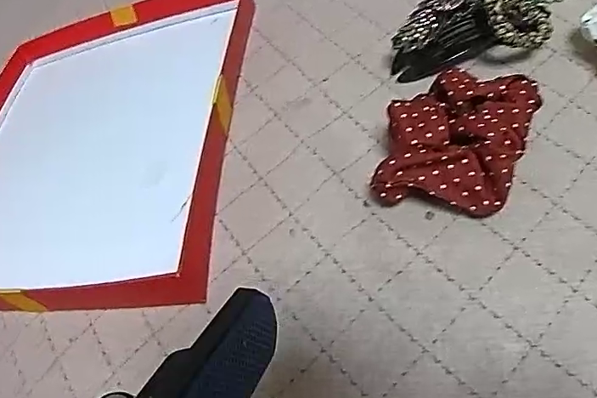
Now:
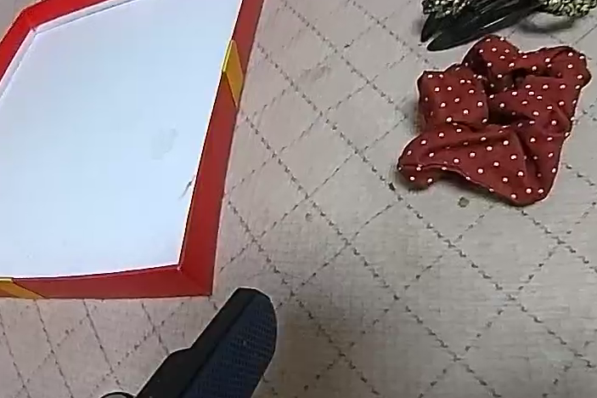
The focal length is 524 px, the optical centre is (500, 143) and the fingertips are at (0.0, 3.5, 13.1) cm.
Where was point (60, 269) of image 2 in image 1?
[64, 280]
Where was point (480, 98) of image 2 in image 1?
[442, 123]
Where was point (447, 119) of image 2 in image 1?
[413, 141]
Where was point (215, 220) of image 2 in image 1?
[208, 235]
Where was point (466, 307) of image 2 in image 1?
[433, 306]
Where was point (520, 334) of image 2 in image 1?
[481, 328]
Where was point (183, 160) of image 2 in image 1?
[176, 183]
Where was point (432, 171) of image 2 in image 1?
[400, 188]
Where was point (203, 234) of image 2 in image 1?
[198, 247]
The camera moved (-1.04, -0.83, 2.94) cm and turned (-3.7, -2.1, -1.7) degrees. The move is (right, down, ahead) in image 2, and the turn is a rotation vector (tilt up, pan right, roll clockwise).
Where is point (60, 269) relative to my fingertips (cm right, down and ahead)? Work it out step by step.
In image 1: (64, 280)
Lens distortion: too large to triangulate
Estimated depth ≈ 19.6 cm
Right of the camera ≈ -23.0 cm
Down from the camera ≈ 6.6 cm
From the fingertips = (right, down, depth) − fingertips = (-23.0, 6.6, 19.6) − (0.0, 3.5, 13.1) = (-23.0, 3.1, 6.5) cm
Between the fingers? no
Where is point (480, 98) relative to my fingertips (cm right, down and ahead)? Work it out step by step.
In image 1: (442, 123)
Lens distortion: small
Without the rotation = (442, 123) rotated by (3.7, 2.1, 1.7) degrees = (462, 88)
Shift in x = 462 − 480 = -18 px
Pixels from centre = 462 − 500 = -38 px
Depth = (focal length × move right − pixels from centre × move ahead) ÷ shift = (524 × (-1.04) − (-38) × 2.94) ÷ (-18) = (-544.96 − (-111.72)) ÷ (-18) = -433.24 ÷ (-18) = 24.1 cm
Right of the camera = (x − centre x) × depth ÷ focal length = (480 − 500) × 24.1 ÷ 524 = -0.9 cm
Down from the camera = (y − centre y) × depth ÷ focal length = (98 − 143) × 24.1 ÷ 524 = -2.1 cm
From the fingertips = (right, down, depth) − fingertips = (-0.9, -2.1, 24.1) − (0.0, 3.5, 13.1) = (-0.9, -5.6, 11.0) cm
Between the fingers? no
